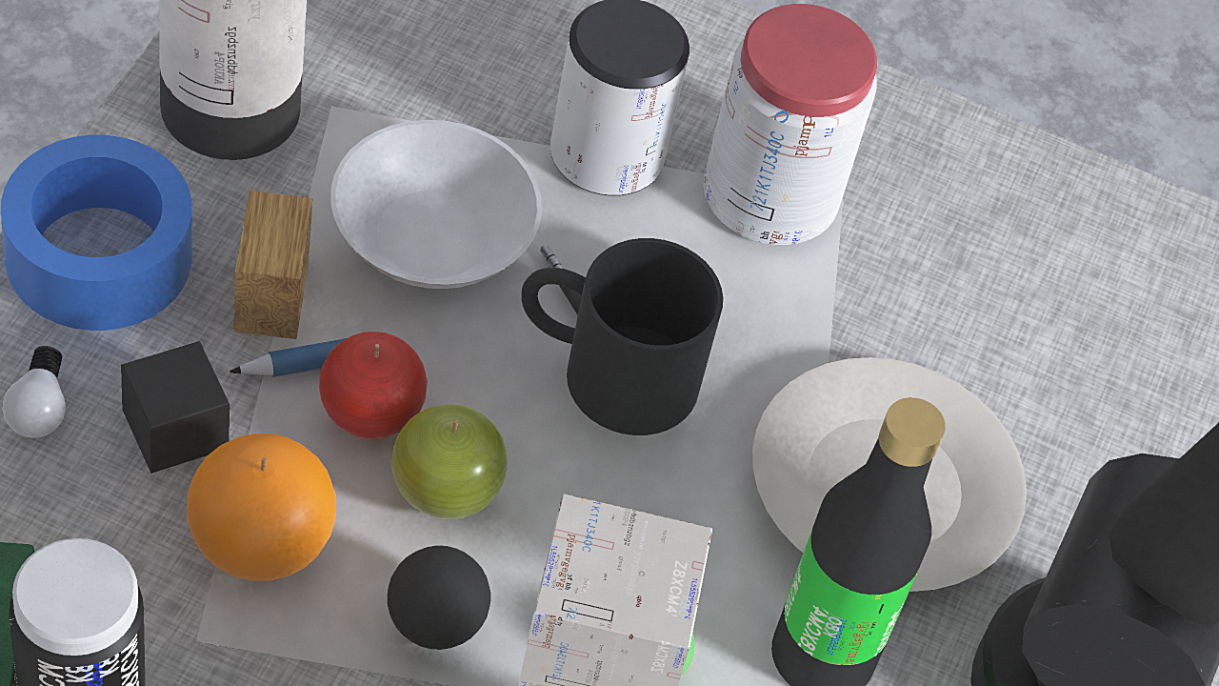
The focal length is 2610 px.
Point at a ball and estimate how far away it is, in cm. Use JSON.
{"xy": [438, 597], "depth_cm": 140.2}
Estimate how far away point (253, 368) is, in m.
1.526
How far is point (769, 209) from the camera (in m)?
1.612
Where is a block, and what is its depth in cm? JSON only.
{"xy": [272, 265], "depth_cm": 151.1}
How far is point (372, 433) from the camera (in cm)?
149.4
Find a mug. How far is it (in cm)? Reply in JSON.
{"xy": [644, 311], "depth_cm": 157.6}
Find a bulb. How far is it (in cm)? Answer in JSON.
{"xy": [36, 396], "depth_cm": 146.7}
